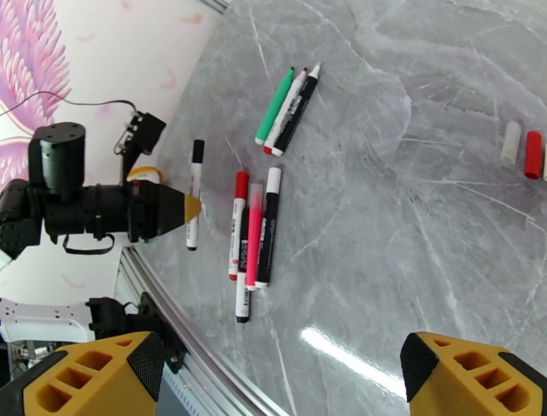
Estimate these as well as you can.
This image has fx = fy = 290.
Compute the depth of pixel (357, 337) in camera coordinates. (Unit: m) No need to be exact. 0.25 metres
The white cap at pixel (510, 142) — depth in m? No need to be exact. 0.18 metres
The metal rail at pixel (205, 356) — depth in m? No need to be exact. 0.39 metres
Where along the depth axis is pixel (320, 232), counting from the camera in m? No need to be exact. 0.31 metres
I want to know how far pixel (509, 124) is from the camera. (Unit: m) No need to be exact. 0.18 metres
